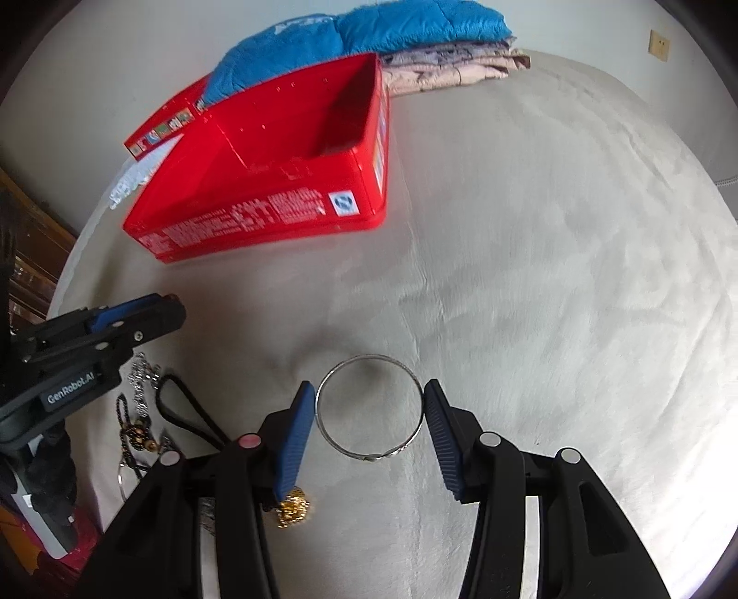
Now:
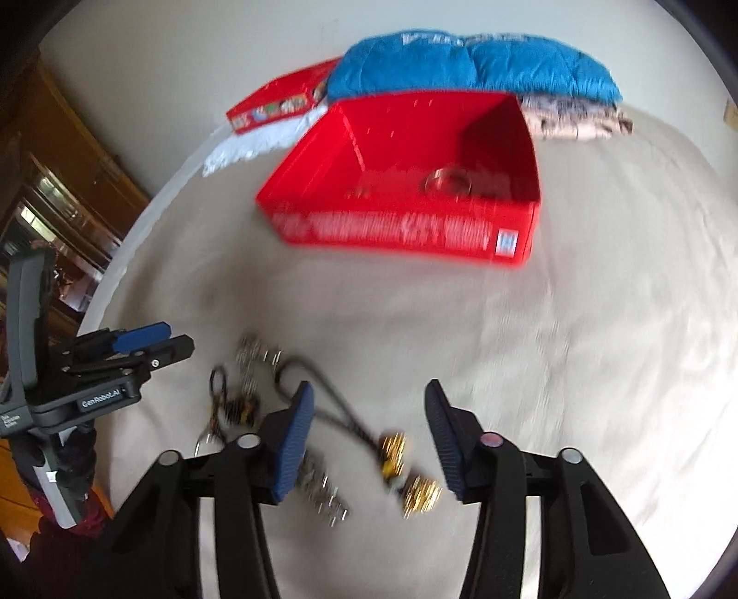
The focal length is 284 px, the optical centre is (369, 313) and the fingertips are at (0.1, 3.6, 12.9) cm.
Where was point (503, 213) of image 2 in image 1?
[321, 167]
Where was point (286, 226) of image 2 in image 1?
[153, 246]
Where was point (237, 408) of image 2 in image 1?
[134, 432]
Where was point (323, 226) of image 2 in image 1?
[177, 237]
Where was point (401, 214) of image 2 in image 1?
[228, 203]
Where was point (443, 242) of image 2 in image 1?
[280, 218]
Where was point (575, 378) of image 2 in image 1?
[459, 344]
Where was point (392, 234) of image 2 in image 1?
[233, 225]
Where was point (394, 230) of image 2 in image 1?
[232, 221]
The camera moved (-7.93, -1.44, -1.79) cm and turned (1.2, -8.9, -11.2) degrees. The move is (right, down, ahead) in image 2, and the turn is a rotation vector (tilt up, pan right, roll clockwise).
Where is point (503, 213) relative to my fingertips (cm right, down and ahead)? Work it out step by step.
In image 1: (321, 167)
Lens distortion: too large to triangulate
Depth ~ 16.7 cm
Right of the camera ~ 9.1 cm
Down from the camera ~ -6.8 cm
From the fingertips = (right, down, depth) - fingertips = (9.1, -6.8, 16.7) - (0.1, 3.6, 12.9) = (9.0, -10.4, 3.8) cm
Would closing now pinch that exact spot? no
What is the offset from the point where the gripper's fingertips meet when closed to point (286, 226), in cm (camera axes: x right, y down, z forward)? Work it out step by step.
In image 1: (153, 246)
Lens distortion: too large to triangulate
Depth ~ 26.0 cm
Right of the camera ~ -8.1 cm
Down from the camera ~ -8.6 cm
From the fingertips = (right, down, depth) - fingertips = (-8.1, -8.6, 26.0) - (0.1, 3.6, 12.9) = (-8.2, -12.2, 13.1) cm
Would closing now pinch that exact spot? no
